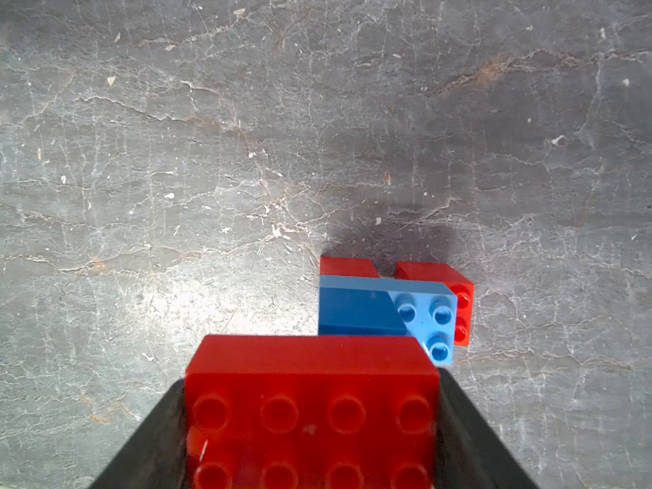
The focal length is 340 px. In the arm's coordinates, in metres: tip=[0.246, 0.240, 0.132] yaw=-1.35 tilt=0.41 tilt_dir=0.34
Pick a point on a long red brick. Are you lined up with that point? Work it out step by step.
Long red brick: at (310, 374)
Where the gripper would land: (307, 406)
Error right in the picture ≈ 0.002 m
Error up in the picture ≈ 0.013 m
Picture right, in the arm's axes = (cos(yaw), sin(yaw)) = (cos(-1.35), sin(-1.35)) = (0.219, -0.976)
Picture up, in the arm's axes = (-sin(yaw), cos(yaw)) = (0.976, 0.219)
Move = error right × picture right + error up × picture up = 0.002 × (0.219, -0.976) + 0.013 × (0.976, 0.219) = (0.013, 0.001) m
Goal = tip + move = (0.246, 0.240) + (0.013, 0.001) = (0.259, 0.241) m
Distance to move = √(0.013² + 0.001²) = 0.013 m
Lined up (within 0.02 m)? 0.013 < 0.02, so yes
